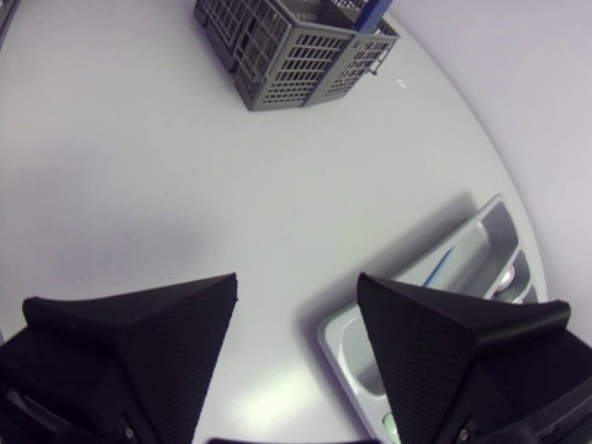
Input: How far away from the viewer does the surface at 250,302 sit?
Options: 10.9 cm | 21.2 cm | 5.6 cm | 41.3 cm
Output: 21.2 cm
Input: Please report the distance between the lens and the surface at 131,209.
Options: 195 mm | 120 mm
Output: 195 mm
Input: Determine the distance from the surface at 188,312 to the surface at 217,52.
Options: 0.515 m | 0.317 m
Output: 0.317 m
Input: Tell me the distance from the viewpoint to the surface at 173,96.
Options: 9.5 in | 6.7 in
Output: 9.5 in
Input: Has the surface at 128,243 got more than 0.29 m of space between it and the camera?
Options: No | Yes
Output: No
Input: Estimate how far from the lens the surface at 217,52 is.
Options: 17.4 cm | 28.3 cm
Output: 28.3 cm
